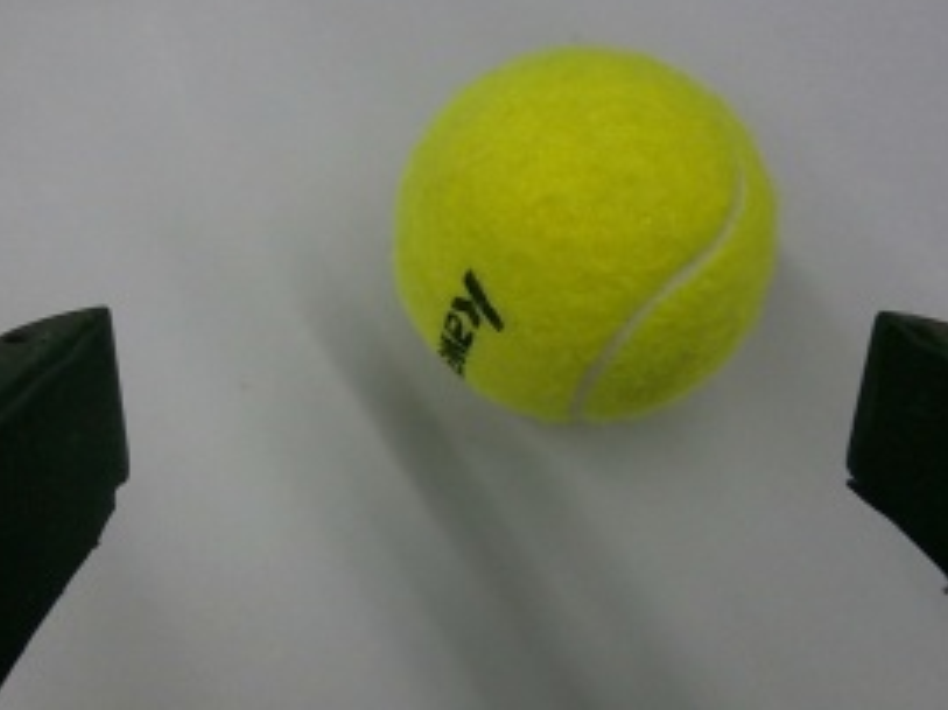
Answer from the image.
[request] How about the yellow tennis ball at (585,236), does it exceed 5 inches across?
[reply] No
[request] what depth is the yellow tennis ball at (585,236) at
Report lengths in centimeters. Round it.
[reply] 10 centimeters
